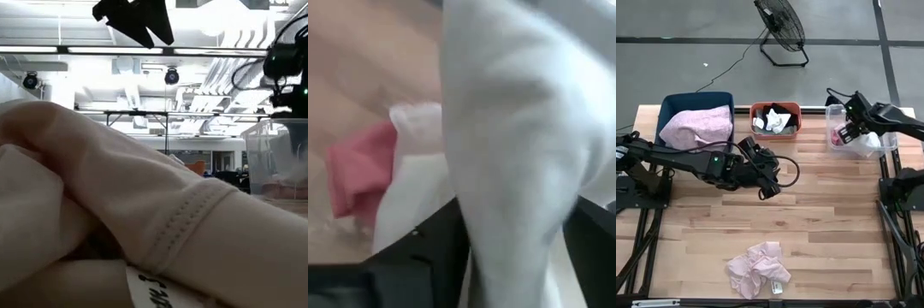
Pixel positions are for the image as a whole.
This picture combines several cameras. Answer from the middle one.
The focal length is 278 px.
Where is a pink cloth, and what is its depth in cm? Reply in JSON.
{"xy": [355, 176], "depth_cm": 15.9}
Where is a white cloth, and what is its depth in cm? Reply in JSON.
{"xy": [540, 170], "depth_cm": 7.8}
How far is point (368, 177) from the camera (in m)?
0.160
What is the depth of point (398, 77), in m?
0.203
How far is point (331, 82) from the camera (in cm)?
19.1
